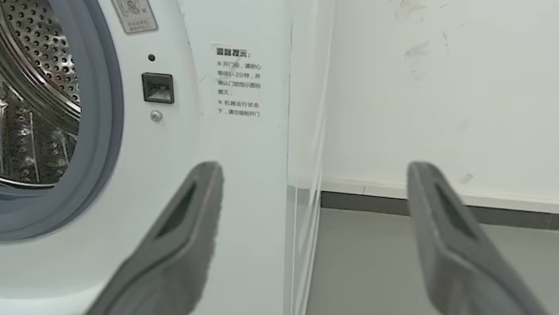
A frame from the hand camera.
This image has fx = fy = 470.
[request] farther from camera: pixel x=209, y=153 than pixel x=39, y=87? Answer yes or no.
[reply] no
[request] Need the farther of pixel x=492, y=196 and pixel x=315, y=312 from the camera.
[reply] Measured from the camera, the farther of pixel x=492, y=196 and pixel x=315, y=312 is pixel x=492, y=196.
[request] Depth ordering question: pixel x=453, y=151 in front of pixel x=195, y=127 relative to the camera? Answer yes or no.
[reply] no
[request] How far would I have to move to get from pixel x=453, y=151 to pixel x=492, y=196 in a straight line?
[reply] From pixel x=453, y=151 to pixel x=492, y=196 it is 134 mm.
[request] Tell me how far into the scene pixel x=61, y=289 sits, measured from the camera.
[reply] The z-distance from the camera to pixel x=61, y=289 is 468 mm.
